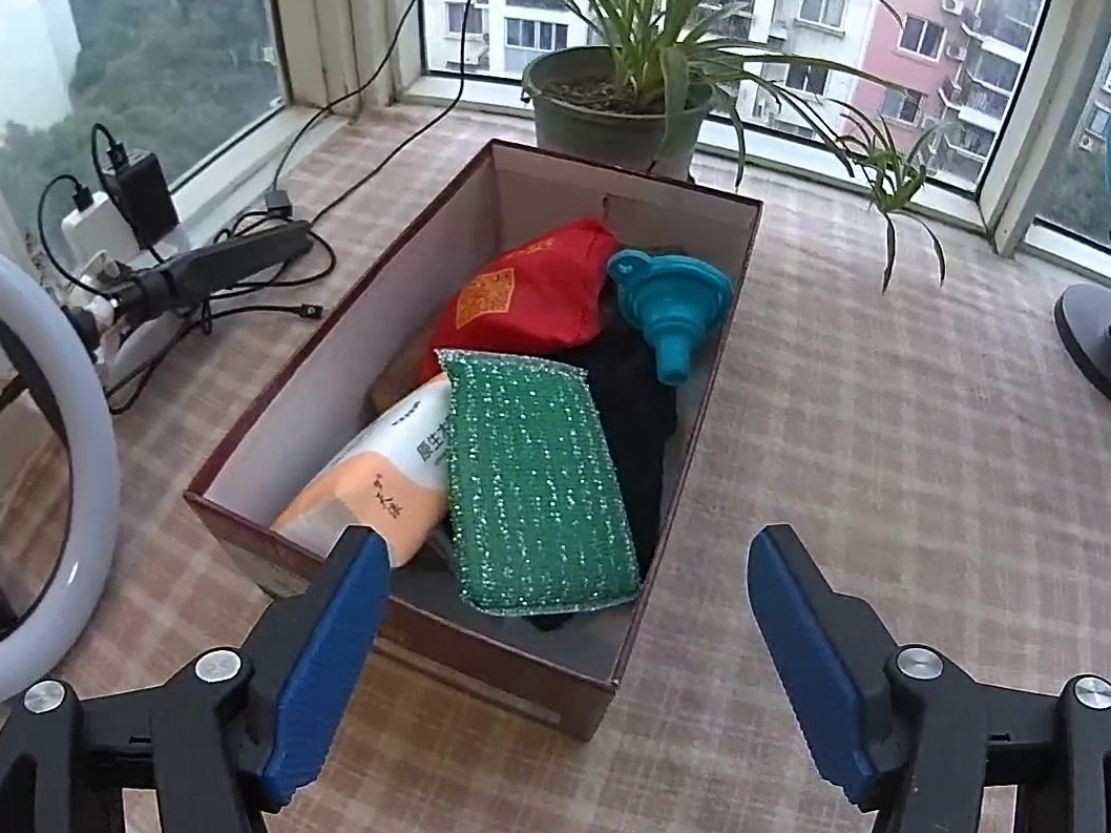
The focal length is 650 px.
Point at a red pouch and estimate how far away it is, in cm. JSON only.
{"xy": [530, 299], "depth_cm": 34.0}
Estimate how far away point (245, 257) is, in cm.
41.0
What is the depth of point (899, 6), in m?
0.466
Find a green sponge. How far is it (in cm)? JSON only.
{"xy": [536, 478], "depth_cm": 25.7}
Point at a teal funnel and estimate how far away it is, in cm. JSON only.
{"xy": [672, 310], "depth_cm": 32.6}
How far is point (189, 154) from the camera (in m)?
0.512
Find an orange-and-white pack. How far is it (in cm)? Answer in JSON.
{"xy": [373, 483], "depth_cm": 22.7}
